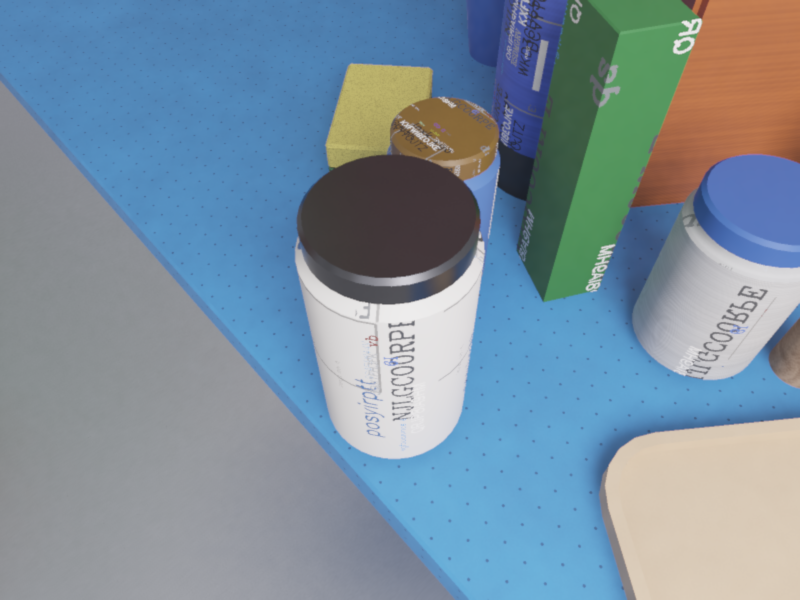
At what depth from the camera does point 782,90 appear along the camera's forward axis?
38.4 centimetres

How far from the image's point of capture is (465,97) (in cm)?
53.6

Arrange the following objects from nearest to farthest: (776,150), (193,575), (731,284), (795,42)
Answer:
(731,284) → (795,42) → (776,150) → (193,575)

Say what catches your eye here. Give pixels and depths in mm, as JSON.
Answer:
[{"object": "box", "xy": [599, 134], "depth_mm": 295}]

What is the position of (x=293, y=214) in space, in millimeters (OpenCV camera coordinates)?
(-78, -62, 451)

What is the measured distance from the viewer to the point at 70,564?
46.55 inches

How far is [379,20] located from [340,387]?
1.507ft

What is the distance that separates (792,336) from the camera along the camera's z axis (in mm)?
347

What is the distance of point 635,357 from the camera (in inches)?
14.70

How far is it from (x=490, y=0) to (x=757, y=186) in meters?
0.30

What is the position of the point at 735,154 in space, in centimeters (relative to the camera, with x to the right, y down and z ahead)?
(22.9, -9.9, 42.3)

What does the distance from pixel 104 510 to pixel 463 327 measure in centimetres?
123.6

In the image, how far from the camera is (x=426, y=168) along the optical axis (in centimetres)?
25.3

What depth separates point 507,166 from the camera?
1.460 ft

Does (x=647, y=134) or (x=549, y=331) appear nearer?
(x=647, y=134)

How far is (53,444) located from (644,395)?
1.34 meters

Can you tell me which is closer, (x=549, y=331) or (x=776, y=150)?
(x=549, y=331)

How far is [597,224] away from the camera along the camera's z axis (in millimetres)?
350
